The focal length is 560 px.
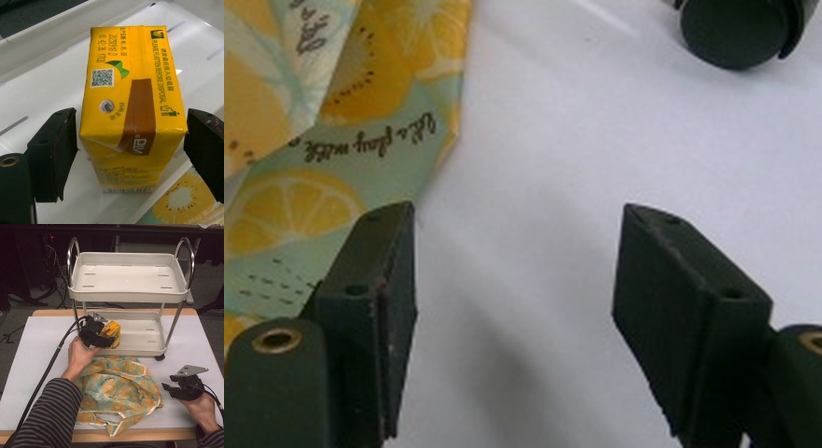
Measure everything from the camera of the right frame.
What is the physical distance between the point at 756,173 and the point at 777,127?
19 mm

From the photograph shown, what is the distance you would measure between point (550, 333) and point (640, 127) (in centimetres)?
6.8

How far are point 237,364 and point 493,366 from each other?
7.7 centimetres

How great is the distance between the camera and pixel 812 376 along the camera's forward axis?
0.216ft

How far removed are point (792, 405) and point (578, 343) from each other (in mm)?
73

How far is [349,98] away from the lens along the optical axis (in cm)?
13.9

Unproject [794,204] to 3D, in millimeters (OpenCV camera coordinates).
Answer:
(74, -5, 162)

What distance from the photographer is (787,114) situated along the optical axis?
0.578 feet

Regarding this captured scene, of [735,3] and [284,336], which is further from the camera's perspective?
[735,3]

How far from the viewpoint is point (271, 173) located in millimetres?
123

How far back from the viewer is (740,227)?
0.512ft

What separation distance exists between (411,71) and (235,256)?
70 millimetres

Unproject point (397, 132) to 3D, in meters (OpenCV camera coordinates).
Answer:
(-0.032, -0.023, 0.138)

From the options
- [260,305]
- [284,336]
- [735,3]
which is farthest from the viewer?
[735,3]

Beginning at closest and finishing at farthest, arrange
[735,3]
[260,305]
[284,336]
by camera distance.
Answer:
[284,336] < [260,305] < [735,3]

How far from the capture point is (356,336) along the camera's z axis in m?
0.070

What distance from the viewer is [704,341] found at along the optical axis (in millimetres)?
77

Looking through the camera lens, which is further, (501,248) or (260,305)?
(501,248)

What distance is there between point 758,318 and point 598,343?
65 mm

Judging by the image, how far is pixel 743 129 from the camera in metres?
0.171

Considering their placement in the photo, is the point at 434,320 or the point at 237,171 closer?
the point at 237,171

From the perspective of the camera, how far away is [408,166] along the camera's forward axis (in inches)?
5.43

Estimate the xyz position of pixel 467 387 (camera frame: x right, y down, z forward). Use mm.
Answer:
(-13, 38, 129)
